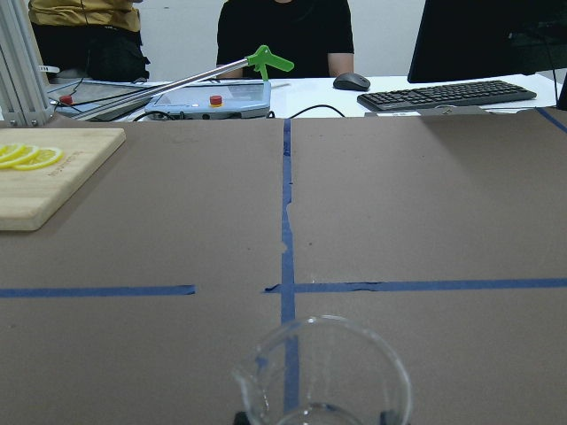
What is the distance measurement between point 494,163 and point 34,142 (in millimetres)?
591

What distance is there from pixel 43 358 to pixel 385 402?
21.5cm

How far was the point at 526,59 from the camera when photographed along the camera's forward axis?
73.9 cm

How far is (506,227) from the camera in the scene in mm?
384

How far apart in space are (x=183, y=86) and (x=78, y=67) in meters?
0.726

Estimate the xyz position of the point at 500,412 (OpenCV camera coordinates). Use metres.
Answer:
(0.120, 0.112, 0.227)

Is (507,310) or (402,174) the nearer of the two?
(507,310)

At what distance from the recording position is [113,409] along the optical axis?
23.2 cm

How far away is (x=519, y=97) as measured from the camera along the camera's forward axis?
1.049 meters

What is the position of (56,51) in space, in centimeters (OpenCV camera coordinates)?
(-86.8, -60.7, 155.3)

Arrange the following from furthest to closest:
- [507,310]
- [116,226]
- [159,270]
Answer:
[116,226] → [159,270] → [507,310]

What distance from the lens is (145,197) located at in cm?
44.4

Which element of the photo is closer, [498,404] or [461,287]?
[498,404]

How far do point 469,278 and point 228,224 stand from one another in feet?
0.710

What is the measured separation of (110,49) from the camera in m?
1.427

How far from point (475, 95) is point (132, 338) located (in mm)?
1032

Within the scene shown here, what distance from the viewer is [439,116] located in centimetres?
65.3

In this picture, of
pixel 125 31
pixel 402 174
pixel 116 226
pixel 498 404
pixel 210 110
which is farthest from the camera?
pixel 125 31

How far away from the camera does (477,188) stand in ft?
1.475

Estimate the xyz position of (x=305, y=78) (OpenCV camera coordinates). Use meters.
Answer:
(0.065, -0.421, 1.299)

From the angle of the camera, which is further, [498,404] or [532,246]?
[532,246]

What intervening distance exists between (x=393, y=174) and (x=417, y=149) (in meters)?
0.088

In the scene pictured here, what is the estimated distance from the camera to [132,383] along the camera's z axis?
0.809 ft
